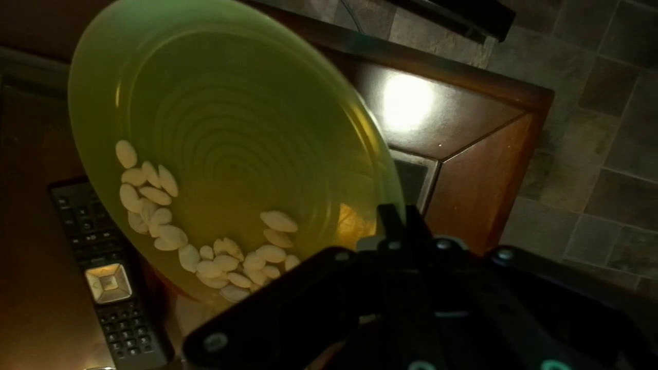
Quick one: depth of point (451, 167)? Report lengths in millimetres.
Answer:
About 354 mm
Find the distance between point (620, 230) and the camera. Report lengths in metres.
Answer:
About 1.23 m
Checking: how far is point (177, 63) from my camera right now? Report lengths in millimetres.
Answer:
About 183 mm
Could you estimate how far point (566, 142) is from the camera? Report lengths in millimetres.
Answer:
About 1155 mm
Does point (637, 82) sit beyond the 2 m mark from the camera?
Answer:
Nope
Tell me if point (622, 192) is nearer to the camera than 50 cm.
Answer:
Nope
